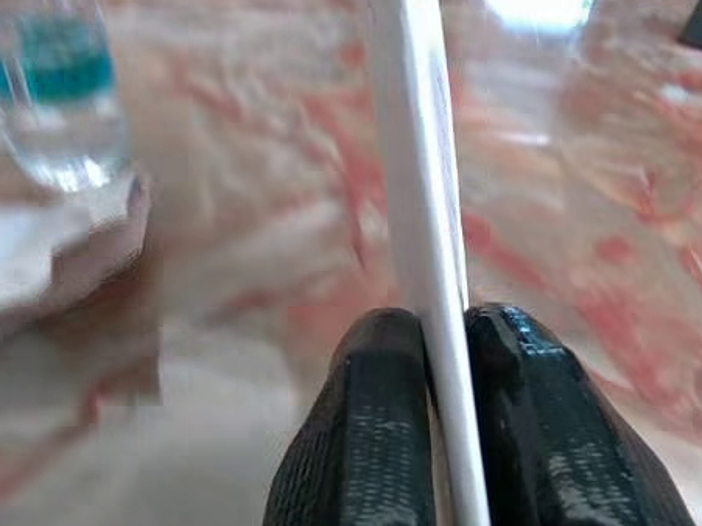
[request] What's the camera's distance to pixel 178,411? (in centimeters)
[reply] 21.3 cm
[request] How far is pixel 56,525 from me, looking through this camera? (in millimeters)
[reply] 181 mm
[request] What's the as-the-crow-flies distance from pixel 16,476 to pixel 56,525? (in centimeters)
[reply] 2.3 cm
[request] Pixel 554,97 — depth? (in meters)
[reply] 0.450 m
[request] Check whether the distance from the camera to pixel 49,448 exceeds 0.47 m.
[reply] no
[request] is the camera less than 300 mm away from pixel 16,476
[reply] yes
